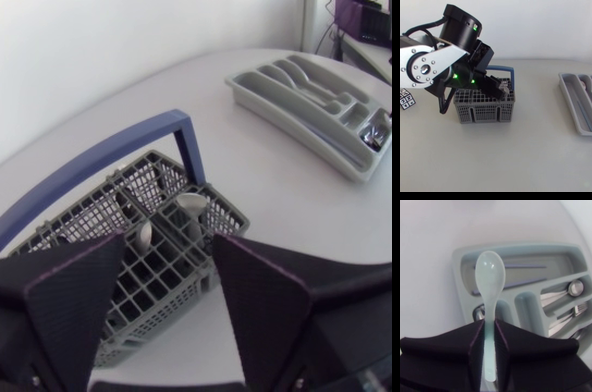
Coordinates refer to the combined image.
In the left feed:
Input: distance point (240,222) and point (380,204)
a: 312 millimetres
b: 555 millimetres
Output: a
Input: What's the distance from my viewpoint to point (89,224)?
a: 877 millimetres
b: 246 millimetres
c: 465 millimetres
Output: b
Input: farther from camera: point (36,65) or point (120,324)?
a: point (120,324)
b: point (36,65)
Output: b
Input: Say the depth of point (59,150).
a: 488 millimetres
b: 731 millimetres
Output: a
